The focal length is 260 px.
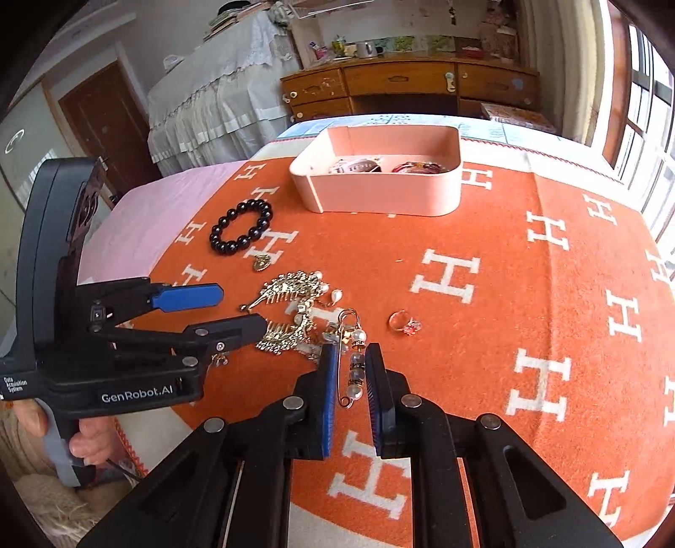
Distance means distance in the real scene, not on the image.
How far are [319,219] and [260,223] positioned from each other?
0.222 ft

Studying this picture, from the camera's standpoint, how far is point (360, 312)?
0.619 ft

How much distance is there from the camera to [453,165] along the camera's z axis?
25.2 cm

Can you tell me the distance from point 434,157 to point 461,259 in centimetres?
17.5

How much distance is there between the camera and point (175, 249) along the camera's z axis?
0.31 metres

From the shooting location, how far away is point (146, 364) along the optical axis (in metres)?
0.08

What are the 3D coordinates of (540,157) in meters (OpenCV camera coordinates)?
(0.274, -0.190, 0.257)

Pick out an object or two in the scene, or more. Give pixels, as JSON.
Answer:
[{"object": "gold pearl safety-pin brooch", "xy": [353, 360]}, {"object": "red-stone ring", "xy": [404, 322]}]

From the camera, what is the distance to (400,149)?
29.9cm

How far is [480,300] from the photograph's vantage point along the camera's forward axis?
0.559 feet

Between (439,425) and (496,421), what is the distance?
19 millimetres

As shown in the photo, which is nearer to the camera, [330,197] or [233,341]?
[233,341]

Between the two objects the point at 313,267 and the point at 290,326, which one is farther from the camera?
the point at 313,267

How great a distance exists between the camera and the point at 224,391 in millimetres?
174

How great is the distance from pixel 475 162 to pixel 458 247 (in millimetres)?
158

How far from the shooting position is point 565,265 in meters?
0.17

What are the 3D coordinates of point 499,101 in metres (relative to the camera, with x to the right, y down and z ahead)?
(0.611, -0.765, 0.700)

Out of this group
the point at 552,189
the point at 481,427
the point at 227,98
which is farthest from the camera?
the point at 227,98
